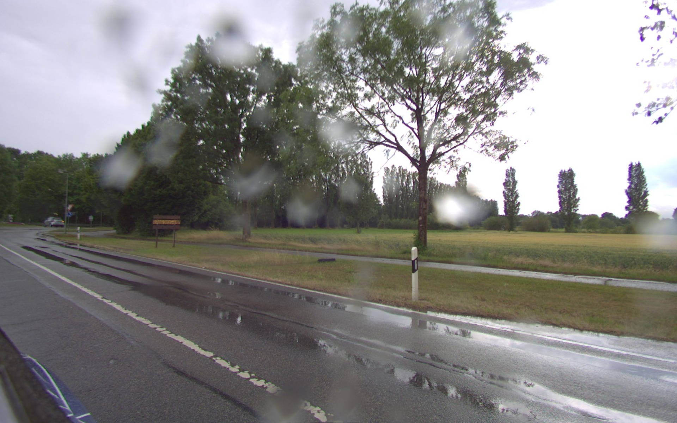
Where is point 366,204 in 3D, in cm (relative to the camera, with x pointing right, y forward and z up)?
(570, 6020, 93)

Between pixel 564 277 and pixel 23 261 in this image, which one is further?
pixel 23 261

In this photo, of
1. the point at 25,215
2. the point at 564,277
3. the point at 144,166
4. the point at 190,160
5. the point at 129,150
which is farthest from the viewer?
the point at 25,215

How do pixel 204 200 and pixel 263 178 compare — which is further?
pixel 204 200

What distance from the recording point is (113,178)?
3310 cm

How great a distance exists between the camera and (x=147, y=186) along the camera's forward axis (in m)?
29.8

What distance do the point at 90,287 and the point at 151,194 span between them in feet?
80.8

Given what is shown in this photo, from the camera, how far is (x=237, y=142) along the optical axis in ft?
79.8

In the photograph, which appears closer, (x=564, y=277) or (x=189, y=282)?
(x=564, y=277)

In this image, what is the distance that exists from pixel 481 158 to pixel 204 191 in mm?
24766

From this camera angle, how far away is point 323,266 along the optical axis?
12.9m

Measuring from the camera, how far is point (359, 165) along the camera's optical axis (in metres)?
21.3

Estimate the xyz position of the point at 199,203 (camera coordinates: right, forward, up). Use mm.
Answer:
(-12392, 32530, 593)

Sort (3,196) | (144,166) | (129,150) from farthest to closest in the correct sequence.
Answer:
(3,196) > (129,150) > (144,166)

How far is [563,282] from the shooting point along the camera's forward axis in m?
9.43

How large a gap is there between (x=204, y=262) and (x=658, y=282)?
1552cm

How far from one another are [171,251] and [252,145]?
27.8 feet

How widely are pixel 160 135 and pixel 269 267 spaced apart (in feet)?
46.3

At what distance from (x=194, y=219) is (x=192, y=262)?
20466 millimetres

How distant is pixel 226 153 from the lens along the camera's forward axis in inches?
1023

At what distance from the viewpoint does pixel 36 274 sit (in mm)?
9536

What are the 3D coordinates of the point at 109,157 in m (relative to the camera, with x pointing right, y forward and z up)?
(-20.65, 32.54, 4.73)

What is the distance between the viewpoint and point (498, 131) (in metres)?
17.4
